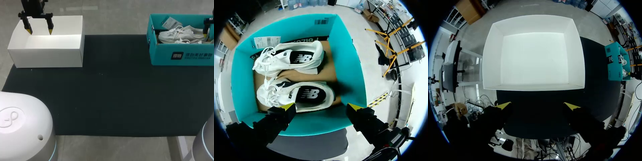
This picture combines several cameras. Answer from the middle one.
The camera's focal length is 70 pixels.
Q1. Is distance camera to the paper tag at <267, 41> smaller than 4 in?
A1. no

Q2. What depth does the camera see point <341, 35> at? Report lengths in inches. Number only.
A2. 6.4

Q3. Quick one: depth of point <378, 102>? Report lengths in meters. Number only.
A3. 1.112

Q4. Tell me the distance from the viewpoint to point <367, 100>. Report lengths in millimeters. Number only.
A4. 1090

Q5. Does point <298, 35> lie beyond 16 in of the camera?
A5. no

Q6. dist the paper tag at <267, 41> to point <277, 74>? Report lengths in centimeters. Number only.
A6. 13.9

